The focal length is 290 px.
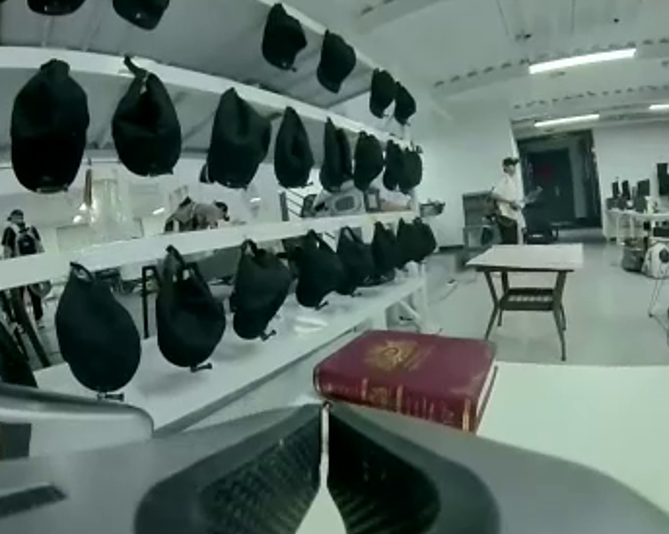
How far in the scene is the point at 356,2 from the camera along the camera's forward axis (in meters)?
1.980

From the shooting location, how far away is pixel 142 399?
0.606m

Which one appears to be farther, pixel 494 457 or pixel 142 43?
pixel 142 43

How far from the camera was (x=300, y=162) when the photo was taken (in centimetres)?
86.5

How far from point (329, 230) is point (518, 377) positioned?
2.598 feet

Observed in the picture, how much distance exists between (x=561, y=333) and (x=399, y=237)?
1.297 metres

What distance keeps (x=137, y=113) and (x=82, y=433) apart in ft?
2.056

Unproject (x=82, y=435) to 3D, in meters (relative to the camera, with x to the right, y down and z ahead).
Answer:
(-0.112, 0.077, 0.095)

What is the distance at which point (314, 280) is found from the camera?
894 millimetres

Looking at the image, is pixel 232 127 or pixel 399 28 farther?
pixel 399 28

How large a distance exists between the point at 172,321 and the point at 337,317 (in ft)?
2.355

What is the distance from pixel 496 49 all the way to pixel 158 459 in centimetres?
426.4

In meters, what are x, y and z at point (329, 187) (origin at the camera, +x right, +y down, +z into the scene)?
(-0.017, -0.297, 1.064)

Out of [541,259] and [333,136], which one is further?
[541,259]

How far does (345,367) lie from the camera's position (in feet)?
1.293

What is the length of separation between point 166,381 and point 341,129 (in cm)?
103.5

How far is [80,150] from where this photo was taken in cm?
42.2

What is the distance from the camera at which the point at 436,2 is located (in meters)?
1.786

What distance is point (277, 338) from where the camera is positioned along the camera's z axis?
977 mm

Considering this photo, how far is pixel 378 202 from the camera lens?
1.772m

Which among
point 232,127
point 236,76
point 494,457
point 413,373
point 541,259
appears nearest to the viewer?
point 494,457

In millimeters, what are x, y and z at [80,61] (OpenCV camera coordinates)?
(-522, -424, 406)

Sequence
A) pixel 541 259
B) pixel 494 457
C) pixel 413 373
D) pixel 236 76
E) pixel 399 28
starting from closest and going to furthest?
pixel 494 457 < pixel 413 373 < pixel 236 76 < pixel 541 259 < pixel 399 28
